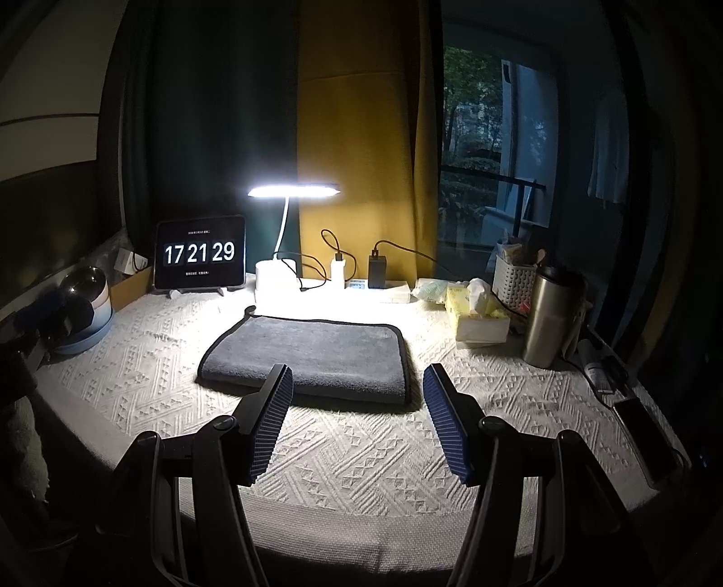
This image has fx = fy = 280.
Let me know the depth of the tablet near x=199, y=253. [cm] Digits only.
=> 60.6
Does pixel x=365, y=141 sit beyond the 30 centimetres mark from the camera? Answer yes or no.
=> Yes.
How much farther into the scene does pixel x=382, y=458 lie than pixel x=336, y=521 (cm)? Digits only.
=> 7.0
Hey, which is nearer the camera, pixel x=235, y=230 or pixel x=440, y=474?
=> pixel x=440, y=474
